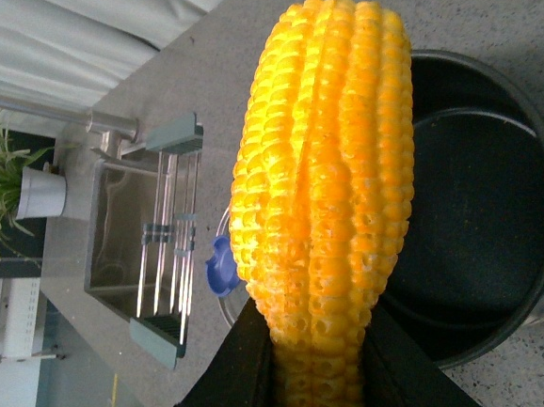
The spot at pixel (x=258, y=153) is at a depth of 8.5 centimetres.
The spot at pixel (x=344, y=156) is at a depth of 7.8 centimetres.
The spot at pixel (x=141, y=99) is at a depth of 77.3 centimetres.
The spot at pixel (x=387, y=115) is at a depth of 8.3 centimetres.
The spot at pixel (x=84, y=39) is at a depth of 66.6 centimetres.
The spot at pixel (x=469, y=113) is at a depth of 24.8 centimetres.
